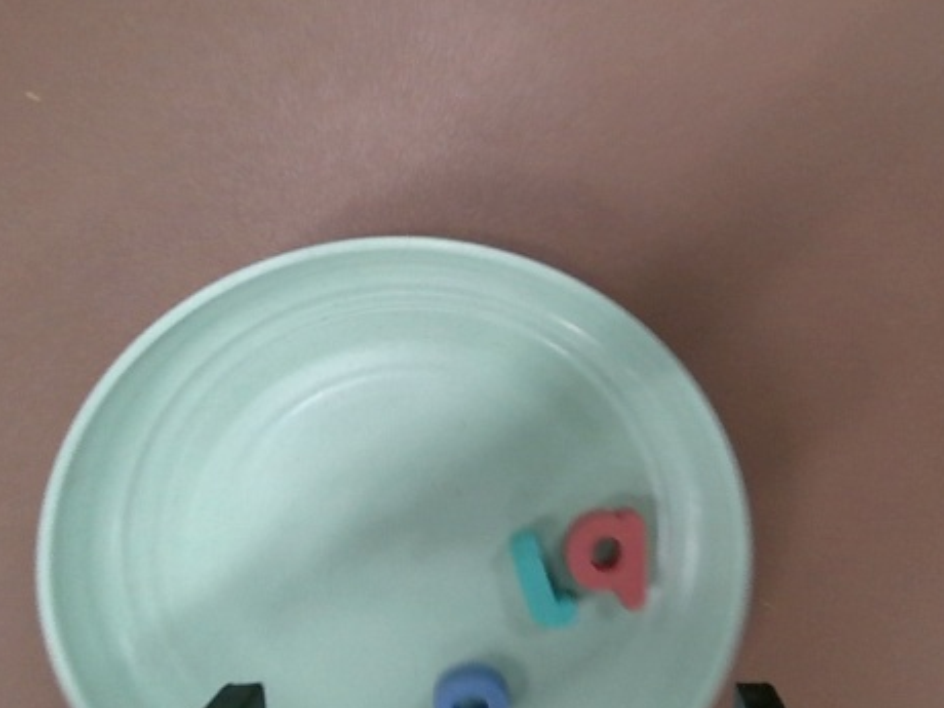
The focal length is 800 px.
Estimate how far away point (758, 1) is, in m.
0.226
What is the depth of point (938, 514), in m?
0.268
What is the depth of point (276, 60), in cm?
21.3
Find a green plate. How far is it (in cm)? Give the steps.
Location: (300, 495)
Edge pixels: (37, 560), (750, 560)
Size in pixels = 750 − 37 = 713 px
Real size ≈ 20.1 cm
Distance = focal length × real size / size in pixels = 800 × 20.1 / 713 = 22.6 cm
